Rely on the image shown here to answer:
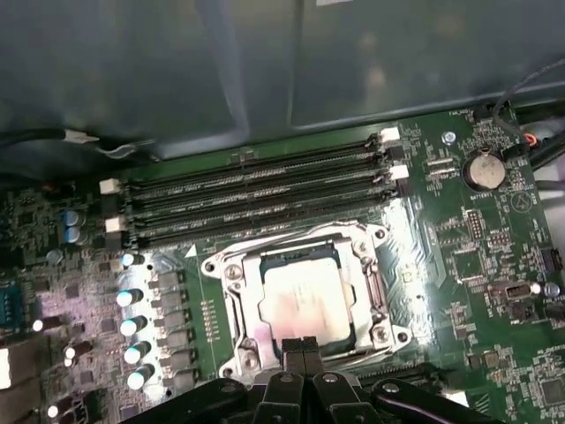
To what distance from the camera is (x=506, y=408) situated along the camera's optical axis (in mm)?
184

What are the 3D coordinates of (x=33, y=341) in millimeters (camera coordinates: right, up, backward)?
(-124, -63, -174)

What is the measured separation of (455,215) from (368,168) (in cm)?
5.6

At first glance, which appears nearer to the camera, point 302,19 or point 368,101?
point 302,19

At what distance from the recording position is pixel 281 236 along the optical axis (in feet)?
0.626

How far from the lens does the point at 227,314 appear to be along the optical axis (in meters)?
0.185

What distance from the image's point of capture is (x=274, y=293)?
0.597ft

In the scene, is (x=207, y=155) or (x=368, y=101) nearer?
(x=368, y=101)

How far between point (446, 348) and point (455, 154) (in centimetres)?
10.9

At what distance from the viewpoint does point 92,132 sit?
0.156 m

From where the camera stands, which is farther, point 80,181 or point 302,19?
point 80,181

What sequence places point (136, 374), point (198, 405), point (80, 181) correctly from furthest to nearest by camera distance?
point (80, 181) → point (136, 374) → point (198, 405)

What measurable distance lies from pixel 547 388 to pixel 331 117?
0.186 meters

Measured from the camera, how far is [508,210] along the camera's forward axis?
19.8 centimetres

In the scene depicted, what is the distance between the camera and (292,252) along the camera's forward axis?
187mm

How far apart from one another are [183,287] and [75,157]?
0.279 feet

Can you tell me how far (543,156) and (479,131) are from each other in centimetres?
4.7

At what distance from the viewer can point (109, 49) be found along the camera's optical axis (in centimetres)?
10.4

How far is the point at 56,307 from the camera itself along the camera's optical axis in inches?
7.30

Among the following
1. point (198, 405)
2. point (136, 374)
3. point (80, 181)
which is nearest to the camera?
point (198, 405)

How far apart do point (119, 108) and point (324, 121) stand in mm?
103

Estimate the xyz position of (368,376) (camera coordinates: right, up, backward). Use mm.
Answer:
(46, -85, -183)

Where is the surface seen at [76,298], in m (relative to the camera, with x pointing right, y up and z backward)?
(-0.110, -0.044, -0.186)
